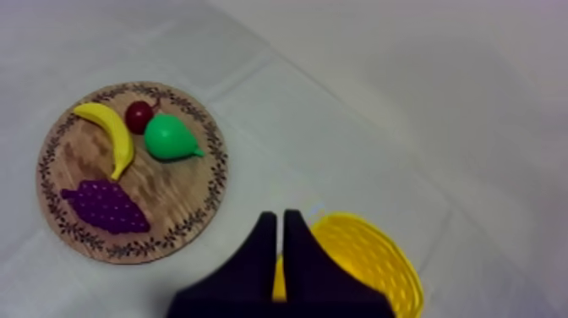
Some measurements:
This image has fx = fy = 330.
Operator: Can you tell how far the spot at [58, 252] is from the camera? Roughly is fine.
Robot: 35cm
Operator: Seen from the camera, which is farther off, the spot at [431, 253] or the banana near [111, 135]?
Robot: the spot at [431, 253]
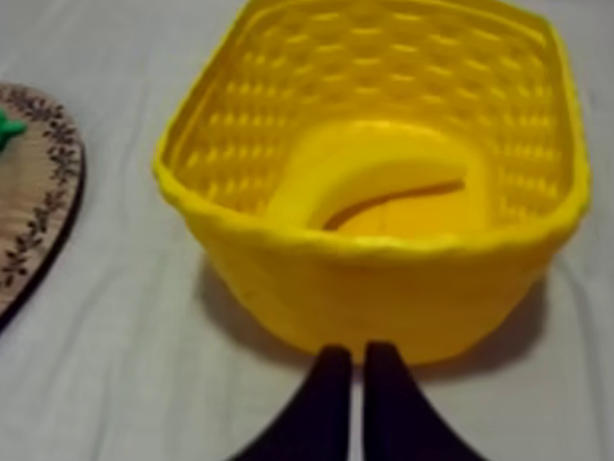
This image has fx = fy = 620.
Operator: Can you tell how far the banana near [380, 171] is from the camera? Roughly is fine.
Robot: 38cm
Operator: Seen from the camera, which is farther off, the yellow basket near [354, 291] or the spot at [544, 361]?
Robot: the spot at [544, 361]
